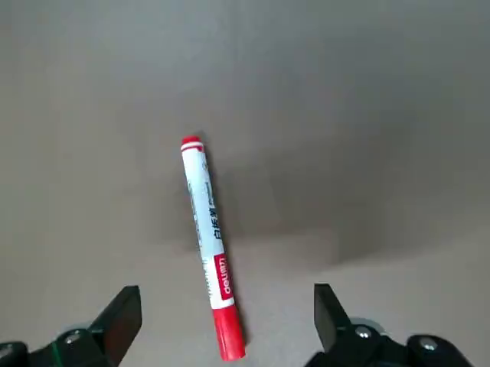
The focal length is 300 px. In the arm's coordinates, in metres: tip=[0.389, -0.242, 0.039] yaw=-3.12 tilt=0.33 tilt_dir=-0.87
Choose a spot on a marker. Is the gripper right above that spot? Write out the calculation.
Marker: at (208, 245)
Spot straight below the gripper: (245, 276)
Gap right in the image: about -0.023 m
Gap up in the image: about 0.020 m
Image right, in the arm's axes = (cos(yaw), sin(yaw)) = (cos(-3.12), sin(-3.12)) = (-1.000, -0.022)
Image up, in the arm's axes = (-sin(yaw), cos(yaw)) = (0.022, -1.000)
Move = gap right * image right + gap up * image up = -0.023 * (-1.000, -0.022) + 0.020 * (0.022, -1.000) = (0.023, -0.019) m
Goal = tip + move = (0.389, -0.242) + (0.023, -0.019) = (0.412, -0.261) m
Distance to move = sqrt(0.023^2 + (-0.019)^2) = 0.030 m
Lined up (within 0.02 m)? 0.030 >= 0.02, so no
